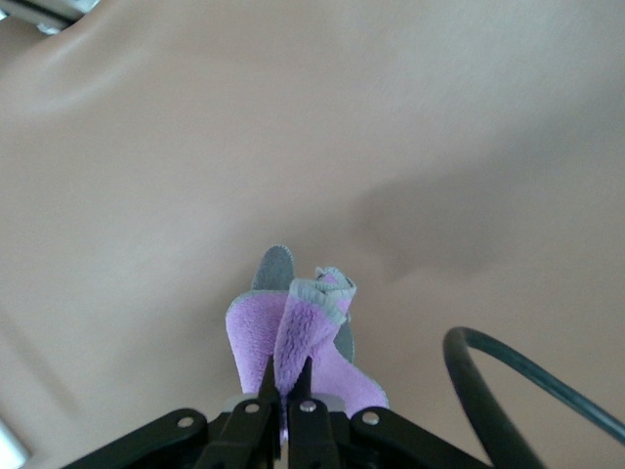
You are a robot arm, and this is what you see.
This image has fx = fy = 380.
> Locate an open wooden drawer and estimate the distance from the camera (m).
no open wooden drawer visible
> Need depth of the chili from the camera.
not found
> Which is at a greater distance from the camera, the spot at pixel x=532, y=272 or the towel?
the spot at pixel x=532, y=272
